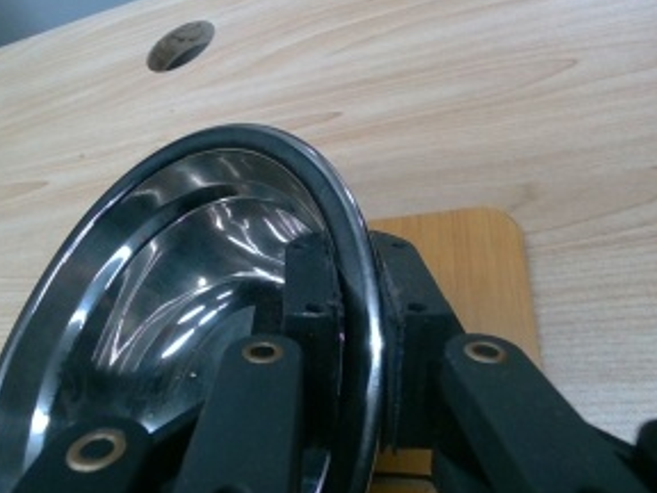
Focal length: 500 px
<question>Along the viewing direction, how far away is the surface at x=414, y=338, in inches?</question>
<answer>Depth: 3.1 in.</answer>
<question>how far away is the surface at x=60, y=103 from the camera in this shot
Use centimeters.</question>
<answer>About 32.4 cm from the camera.</answer>
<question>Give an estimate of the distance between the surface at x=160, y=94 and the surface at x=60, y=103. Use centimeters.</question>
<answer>Somewhere around 9.0 cm.</answer>
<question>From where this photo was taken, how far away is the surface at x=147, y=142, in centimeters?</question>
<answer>Estimated at 26.6 cm.</answer>
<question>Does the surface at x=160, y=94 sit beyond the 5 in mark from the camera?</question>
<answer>Yes.</answer>
